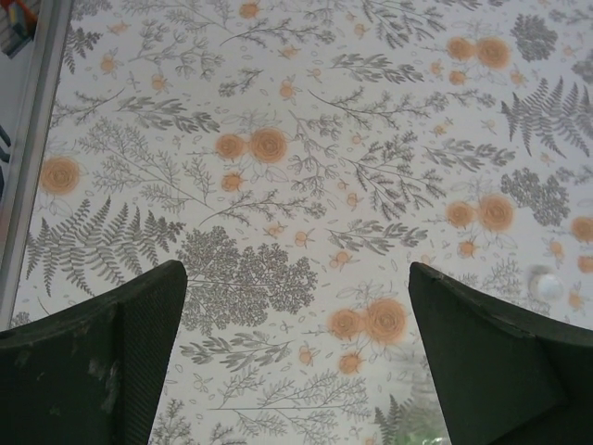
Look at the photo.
### how far is pixel (x=286, y=113) from pixel (x=552, y=103) in real life
12.5 inches

### Estimate the distance that separates pixel (x=272, y=140) and pixel (x=316, y=308).
7.2 inches

### Depth-wise, pixel (x=444, y=360) or pixel (x=286, y=113): which comes first?
pixel (x=444, y=360)

